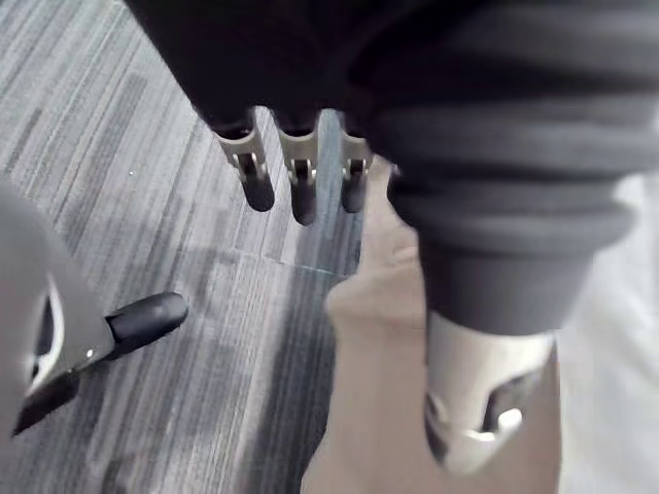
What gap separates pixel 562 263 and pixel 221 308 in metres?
0.54

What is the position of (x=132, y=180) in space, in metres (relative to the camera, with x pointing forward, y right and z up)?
(0.521, -0.345, 0.127)

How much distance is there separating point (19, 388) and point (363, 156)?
20.2cm

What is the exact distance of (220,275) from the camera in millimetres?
540

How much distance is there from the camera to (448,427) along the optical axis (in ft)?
0.24

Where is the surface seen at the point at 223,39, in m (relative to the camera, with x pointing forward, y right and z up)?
(0.064, -0.023, 0.044)

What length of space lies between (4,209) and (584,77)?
0.753 feet

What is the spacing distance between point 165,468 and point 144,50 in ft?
2.35

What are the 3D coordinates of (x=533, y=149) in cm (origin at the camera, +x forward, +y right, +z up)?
(4.8, 3.0, 1.6)

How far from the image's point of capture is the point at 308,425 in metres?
0.53

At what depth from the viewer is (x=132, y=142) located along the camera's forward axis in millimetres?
533

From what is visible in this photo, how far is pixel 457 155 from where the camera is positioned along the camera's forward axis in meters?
0.05

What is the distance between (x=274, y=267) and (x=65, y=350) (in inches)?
14.87

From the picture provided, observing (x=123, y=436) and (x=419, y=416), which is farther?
(x=123, y=436)

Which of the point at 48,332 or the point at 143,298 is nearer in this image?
the point at 48,332

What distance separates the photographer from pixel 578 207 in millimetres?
52

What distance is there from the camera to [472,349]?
6.1 cm

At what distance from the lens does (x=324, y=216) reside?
0.63 metres

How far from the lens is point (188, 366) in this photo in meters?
0.50

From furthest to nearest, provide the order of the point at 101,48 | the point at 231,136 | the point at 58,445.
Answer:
the point at 101,48
the point at 58,445
the point at 231,136

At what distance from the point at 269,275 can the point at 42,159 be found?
0.39m

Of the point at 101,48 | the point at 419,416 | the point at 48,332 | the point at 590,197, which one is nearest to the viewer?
the point at 590,197

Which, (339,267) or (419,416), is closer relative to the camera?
(419,416)
